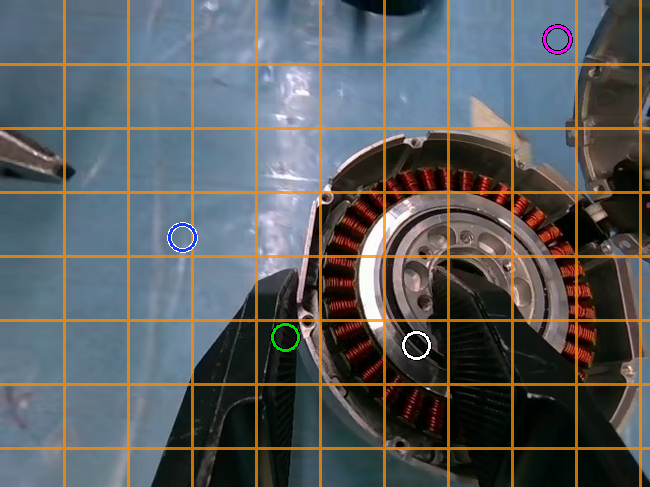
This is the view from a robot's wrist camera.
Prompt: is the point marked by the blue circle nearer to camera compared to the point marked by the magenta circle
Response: Yes.

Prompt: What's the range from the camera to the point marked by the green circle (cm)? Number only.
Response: 7.5

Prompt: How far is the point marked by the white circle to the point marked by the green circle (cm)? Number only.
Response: 3.6

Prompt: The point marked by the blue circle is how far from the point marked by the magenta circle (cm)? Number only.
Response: 19.5

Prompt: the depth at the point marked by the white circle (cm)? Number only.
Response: 9.5

